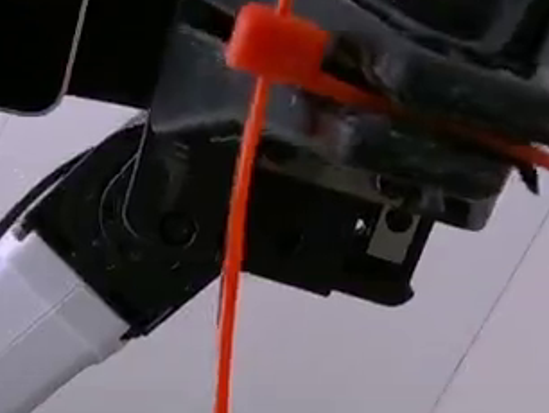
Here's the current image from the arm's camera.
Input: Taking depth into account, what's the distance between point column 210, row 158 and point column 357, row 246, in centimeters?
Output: That's roughly 4 centimeters.
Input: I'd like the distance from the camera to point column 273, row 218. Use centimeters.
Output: The camera is 15 centimeters from point column 273, row 218.
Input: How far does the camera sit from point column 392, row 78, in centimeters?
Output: Close to 6 centimeters.
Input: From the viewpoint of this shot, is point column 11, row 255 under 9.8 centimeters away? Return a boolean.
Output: False
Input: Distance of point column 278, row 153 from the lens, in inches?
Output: Roughly 5 inches.
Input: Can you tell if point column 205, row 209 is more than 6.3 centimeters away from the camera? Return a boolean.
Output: True
